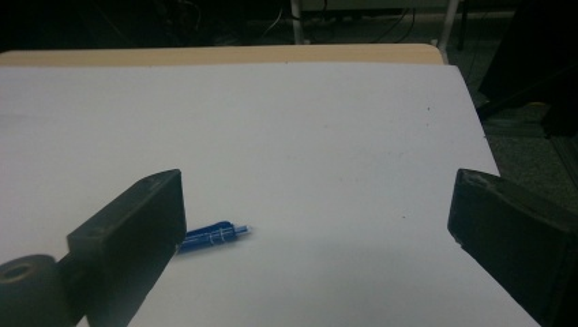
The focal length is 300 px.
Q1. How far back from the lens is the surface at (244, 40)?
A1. 1.721 m

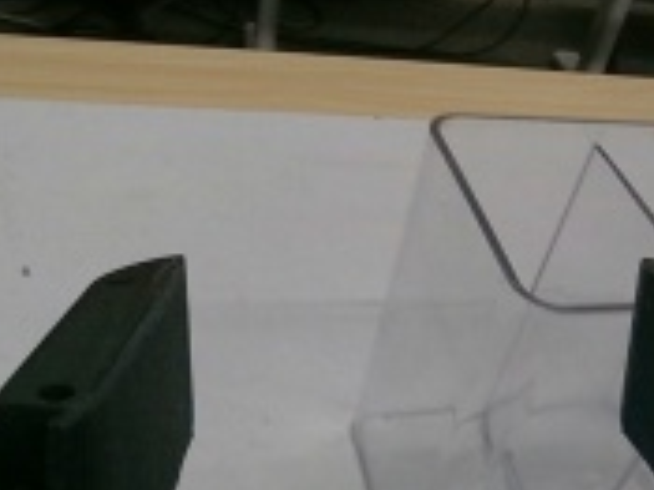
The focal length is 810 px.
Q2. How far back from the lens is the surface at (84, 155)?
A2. 0.328 m

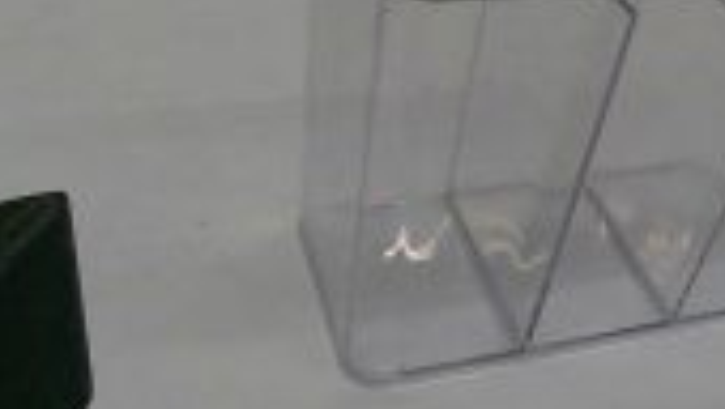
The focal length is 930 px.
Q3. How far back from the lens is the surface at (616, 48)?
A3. 0.168 m

